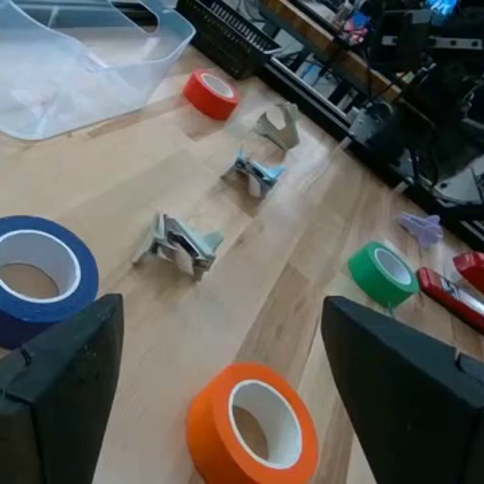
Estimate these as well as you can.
**Question:** Would the left-right distance between the orange-red tape roll at [249, 387] and the purple-blue tape roll at [7, 316] start shrinking if the orange-red tape roll at [249, 387] rolled toward the left of the picture?
**Answer:** yes

**Question:** Pushing the purple-blue tape roll at [7, 316] from its right side in the image, would it travel toward the middle or the edge of the photo?
**Answer:** the edge

**Question:** Where would you grab the green tape roll at [383, 274], its right or left side, to pull it in toward the middle of the image?
**Answer:** left

**Question:** Which arrow key, left or right, moves a cursor on this image from the green tape roll at [383, 274] toward the orange-red tape roll at [249, 387]?
**Answer:** left

**Question:** Comparing closeness to the camera, which of these claims is a mistake: the green tape roll at [383, 274] is nearer or the orange-red tape roll at [249, 387] is nearer?
**Answer:** the green tape roll is nearer

